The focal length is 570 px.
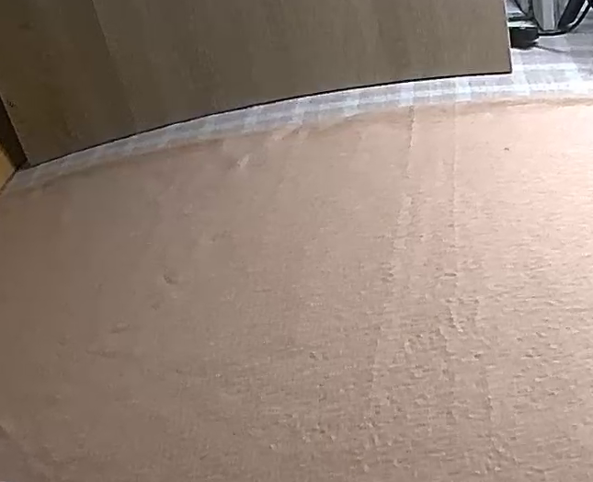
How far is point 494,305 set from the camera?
284 mm

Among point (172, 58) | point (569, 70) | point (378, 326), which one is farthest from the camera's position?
point (172, 58)

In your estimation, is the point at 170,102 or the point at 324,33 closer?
the point at 324,33

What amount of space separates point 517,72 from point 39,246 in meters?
0.454

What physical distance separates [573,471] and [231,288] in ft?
0.757

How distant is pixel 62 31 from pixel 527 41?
0.464m

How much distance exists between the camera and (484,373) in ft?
0.841

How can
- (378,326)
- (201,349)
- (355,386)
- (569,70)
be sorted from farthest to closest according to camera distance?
(569,70), (201,349), (378,326), (355,386)

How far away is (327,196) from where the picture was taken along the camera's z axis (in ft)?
1.302

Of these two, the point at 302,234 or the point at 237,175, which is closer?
the point at 302,234

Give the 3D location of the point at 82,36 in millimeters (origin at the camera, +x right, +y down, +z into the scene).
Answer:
(-228, -220, 540)

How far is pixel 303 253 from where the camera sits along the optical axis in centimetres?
36.1

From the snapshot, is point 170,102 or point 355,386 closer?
point 355,386

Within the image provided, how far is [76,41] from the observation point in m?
0.545

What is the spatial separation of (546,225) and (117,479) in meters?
0.287

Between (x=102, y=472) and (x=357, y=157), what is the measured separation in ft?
0.907

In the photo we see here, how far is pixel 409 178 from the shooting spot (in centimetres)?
38.3

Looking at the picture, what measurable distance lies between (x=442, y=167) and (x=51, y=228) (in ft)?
1.172

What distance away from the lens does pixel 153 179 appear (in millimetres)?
498

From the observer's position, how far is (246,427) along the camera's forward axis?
279mm

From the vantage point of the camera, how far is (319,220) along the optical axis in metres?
0.380

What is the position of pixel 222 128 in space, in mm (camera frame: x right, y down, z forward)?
(-71, -108, 532)

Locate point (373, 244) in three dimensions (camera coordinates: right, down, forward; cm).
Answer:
(4.7, 0.2, 34.6)
